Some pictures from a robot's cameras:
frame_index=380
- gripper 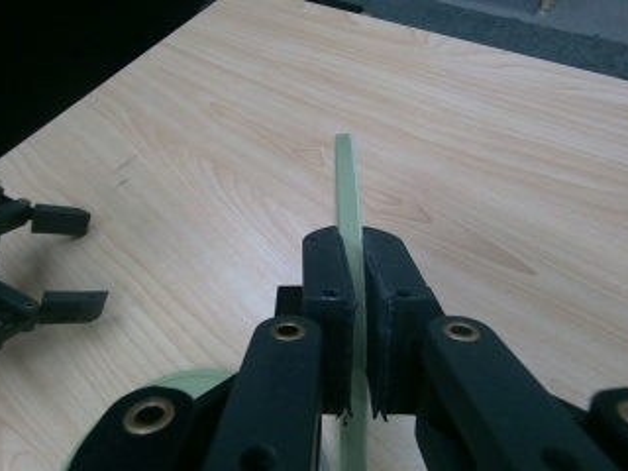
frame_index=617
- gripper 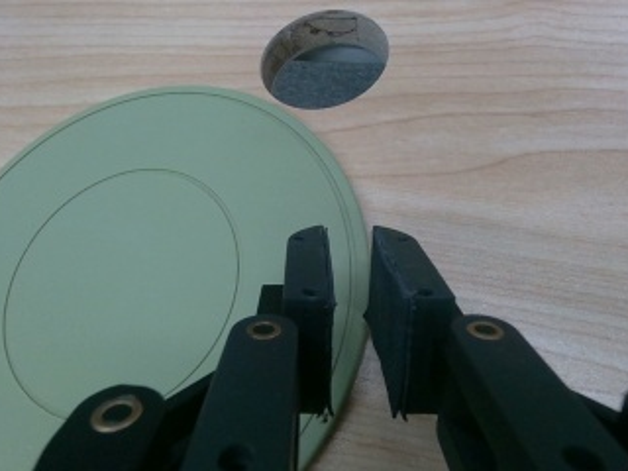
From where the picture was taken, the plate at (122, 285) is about 5 inches away.
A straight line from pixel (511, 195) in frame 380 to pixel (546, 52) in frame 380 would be 47 inches long.
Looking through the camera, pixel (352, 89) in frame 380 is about 15 inches away.
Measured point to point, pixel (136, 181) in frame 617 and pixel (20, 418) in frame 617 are 3 inches apart.
